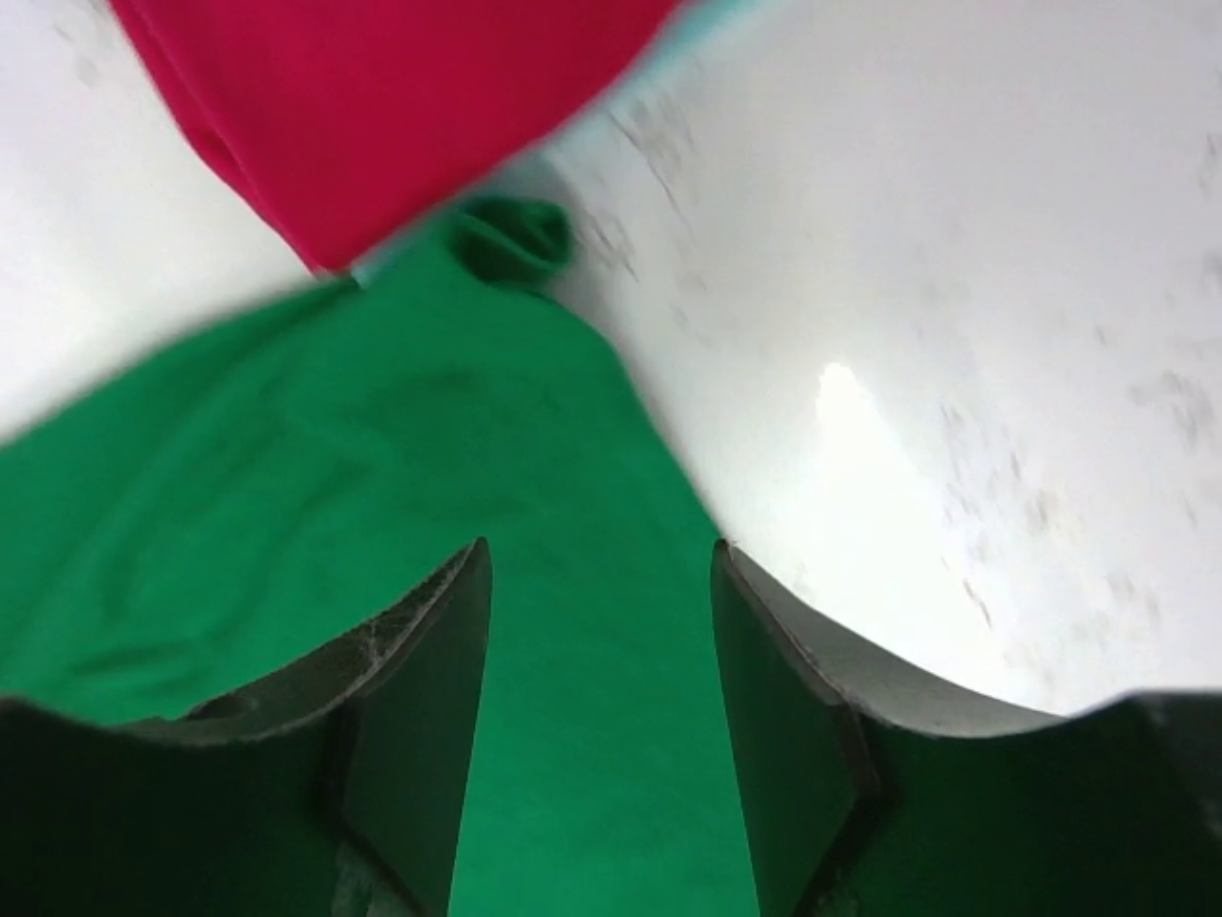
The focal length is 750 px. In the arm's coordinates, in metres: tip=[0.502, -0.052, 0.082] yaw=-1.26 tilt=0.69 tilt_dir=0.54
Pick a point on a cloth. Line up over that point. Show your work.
Cloth: at (273, 476)
Where the gripper would land: (642, 489)
Gap right in the image ≈ -0.114 m
Gap up in the image ≈ 0.000 m
Image right, in the arm's axes = (cos(yaw), sin(yaw)) = (cos(-1.26), sin(-1.26)) = (0.306, -0.952)
Image up, in the arm's axes = (-sin(yaw), cos(yaw)) = (0.952, 0.306)
Move = gap right × image right + gap up × image up = -0.114 × (0.306, -0.952) + 0.000 × (0.952, 0.306) = (-0.035, 0.109) m
Goal = tip + move = (0.502, -0.052) + (-0.035, 0.109) = (0.467, 0.057) m
Distance to move = √((-0.035)² + 0.109²) = 0.114 m
Lined up before moving (within 0.02 m)? 0.114 ≥ 0.02, so no
